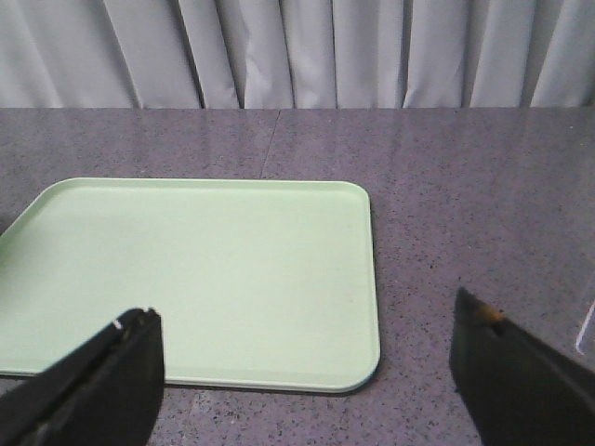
distance camera pixel (520, 304)
Answer in millimetres. Answer: 389 mm.
Along the viewing direction, how far away is pixel (478, 265)? Answer in millimetres. Answer: 429 mm.
Which is further off, pixel (328, 131) or pixel (159, 348)? Answer: Pixel (328, 131).
300 mm: is pixel (139, 163) farther than that from the camera? Yes or no? Answer: Yes.
which one closer to camera, pixel (78, 398) or pixel (514, 69)? Answer: Pixel (78, 398).
